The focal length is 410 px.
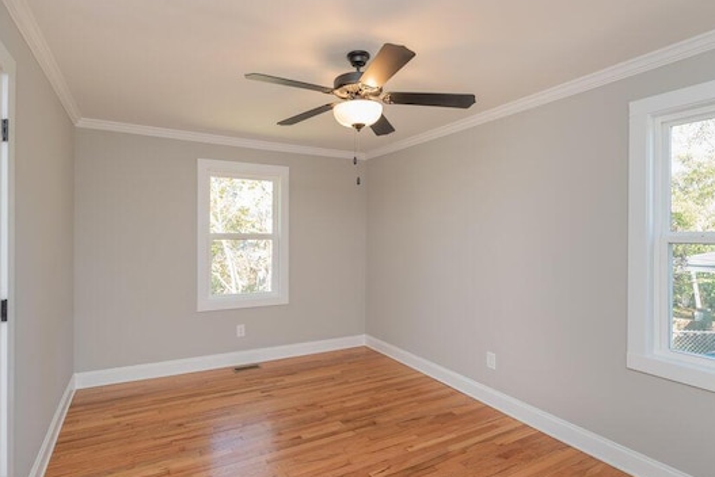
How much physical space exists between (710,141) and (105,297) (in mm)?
4662

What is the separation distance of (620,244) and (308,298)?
321 centimetres

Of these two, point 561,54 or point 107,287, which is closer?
point 561,54

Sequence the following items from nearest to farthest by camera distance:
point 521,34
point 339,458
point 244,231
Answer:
1. point 521,34
2. point 339,458
3. point 244,231

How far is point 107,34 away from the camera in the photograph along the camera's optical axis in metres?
2.11

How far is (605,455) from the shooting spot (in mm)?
2678

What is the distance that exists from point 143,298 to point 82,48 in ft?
7.98

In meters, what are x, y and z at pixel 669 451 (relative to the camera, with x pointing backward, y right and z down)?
(-2.39, 1.74, 1.19)

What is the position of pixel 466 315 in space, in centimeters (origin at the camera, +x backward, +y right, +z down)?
(-375, 97, 69)

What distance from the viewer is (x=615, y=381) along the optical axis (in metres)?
2.65

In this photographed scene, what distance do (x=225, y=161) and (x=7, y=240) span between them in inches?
109

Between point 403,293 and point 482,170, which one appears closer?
point 482,170

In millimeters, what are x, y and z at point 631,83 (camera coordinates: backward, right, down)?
(-2545, 1656, -944)

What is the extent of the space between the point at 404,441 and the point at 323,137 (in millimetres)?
2927

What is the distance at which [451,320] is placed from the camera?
392 cm

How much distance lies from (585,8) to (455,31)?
588 mm

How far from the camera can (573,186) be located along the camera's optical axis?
287cm

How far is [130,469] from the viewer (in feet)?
8.01

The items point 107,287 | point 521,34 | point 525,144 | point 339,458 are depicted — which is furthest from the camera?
point 107,287

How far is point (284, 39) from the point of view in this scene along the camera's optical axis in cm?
217

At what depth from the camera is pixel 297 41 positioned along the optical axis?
7.17 ft

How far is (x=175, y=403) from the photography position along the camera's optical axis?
11.2ft

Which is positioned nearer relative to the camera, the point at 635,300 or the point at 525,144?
the point at 635,300
